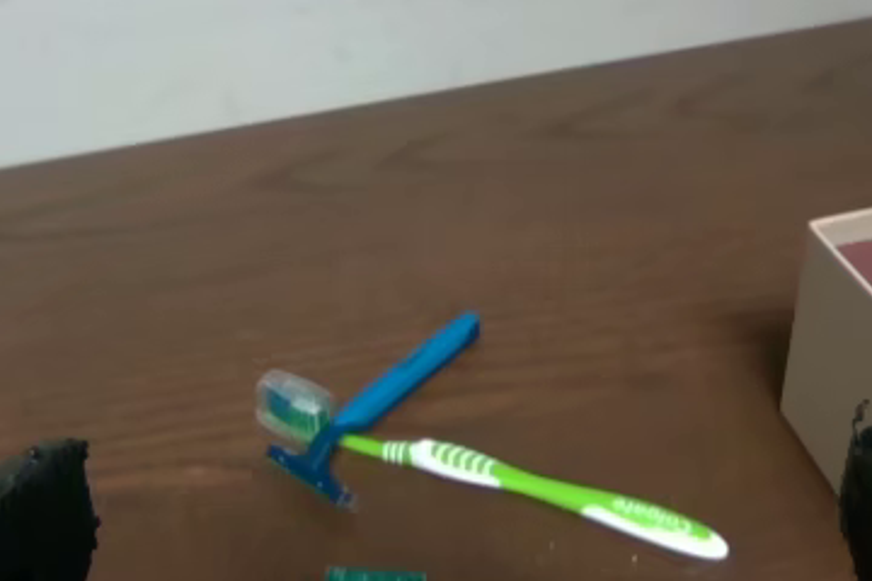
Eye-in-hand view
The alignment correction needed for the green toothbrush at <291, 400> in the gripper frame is 6.5 centimetres to the left and 14.3 centimetres down.
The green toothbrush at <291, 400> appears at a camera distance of 31.9 centimetres.
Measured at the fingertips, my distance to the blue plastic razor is 22.9 centimetres.
